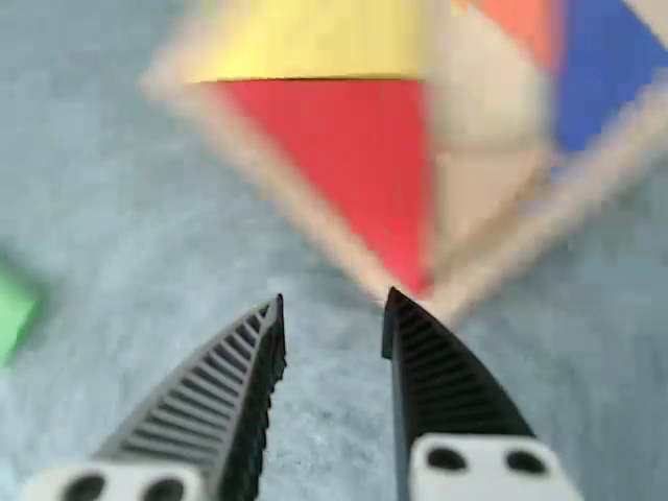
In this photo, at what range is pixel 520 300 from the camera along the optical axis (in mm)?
150

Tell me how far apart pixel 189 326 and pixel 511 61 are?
5.57 inches

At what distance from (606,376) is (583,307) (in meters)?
0.027

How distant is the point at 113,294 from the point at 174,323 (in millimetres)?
28

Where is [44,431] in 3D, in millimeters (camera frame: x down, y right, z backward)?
(83, -128, -216)

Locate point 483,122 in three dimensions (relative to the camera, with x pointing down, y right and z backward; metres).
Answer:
(-0.035, 0.044, -0.131)

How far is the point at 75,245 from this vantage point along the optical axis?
0.187 meters

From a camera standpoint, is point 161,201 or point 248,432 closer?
point 248,432

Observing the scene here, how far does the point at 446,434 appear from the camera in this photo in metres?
0.079

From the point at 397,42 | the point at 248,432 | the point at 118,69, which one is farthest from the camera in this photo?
the point at 118,69

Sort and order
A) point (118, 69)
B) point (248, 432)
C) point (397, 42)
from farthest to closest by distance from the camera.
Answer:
point (118, 69), point (397, 42), point (248, 432)

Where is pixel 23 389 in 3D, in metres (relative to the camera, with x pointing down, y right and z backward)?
(0.063, -0.136, -0.213)

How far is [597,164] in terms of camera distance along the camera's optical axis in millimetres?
133

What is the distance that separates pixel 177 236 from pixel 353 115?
0.264 ft

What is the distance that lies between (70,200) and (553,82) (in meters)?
0.169

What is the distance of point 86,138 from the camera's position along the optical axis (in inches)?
6.81

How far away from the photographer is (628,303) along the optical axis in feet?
0.487

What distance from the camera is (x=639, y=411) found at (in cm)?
16.0

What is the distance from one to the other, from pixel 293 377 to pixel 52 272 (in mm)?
107

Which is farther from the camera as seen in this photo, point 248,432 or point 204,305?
point 204,305

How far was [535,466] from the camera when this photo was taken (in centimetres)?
7.3

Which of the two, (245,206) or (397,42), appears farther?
(245,206)

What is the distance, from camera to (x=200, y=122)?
6.34 inches
